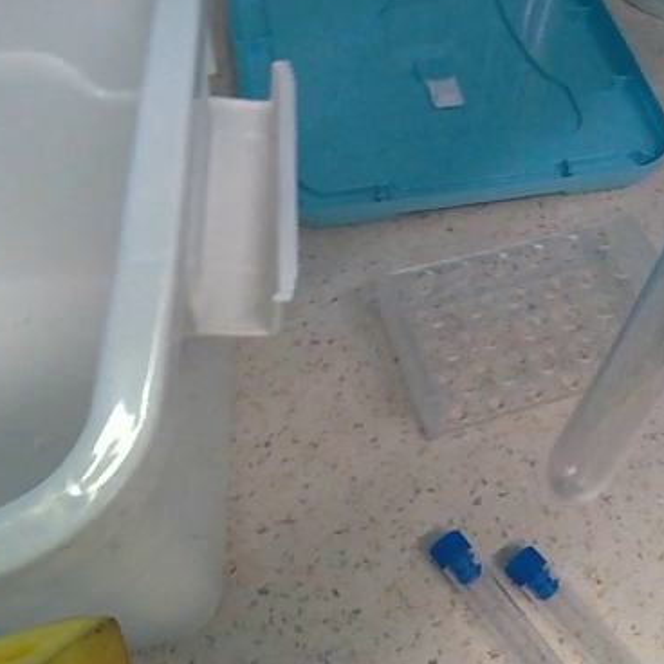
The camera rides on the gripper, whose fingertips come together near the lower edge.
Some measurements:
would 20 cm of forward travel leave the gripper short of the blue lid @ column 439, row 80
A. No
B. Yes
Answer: B
